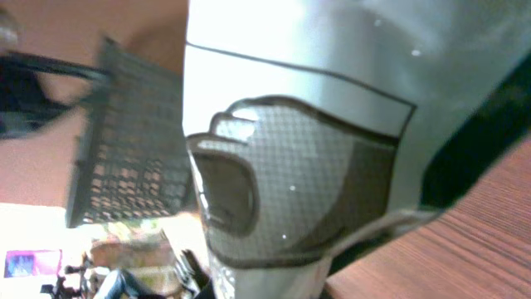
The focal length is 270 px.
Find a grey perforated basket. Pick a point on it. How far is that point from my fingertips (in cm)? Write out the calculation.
Where the fingertips would meet: pixel (262, 247), depth ≈ 9.5 cm
Grey perforated basket: pixel (131, 185), depth ≈ 59.2 cm
Forward = object depth - fingertip depth = 59.2 - 9.5 = 49.7 cm
Right of the fingertips ≈ -29.1 cm
Down from the fingertips ≈ 4.7 cm
Total distance = √(forward² + right² + down²) = √(49.7² + (-29.1)² + 4.7²) = 57.8 cm
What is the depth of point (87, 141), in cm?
50.9
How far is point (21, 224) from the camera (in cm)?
204.1
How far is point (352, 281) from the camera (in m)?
0.318
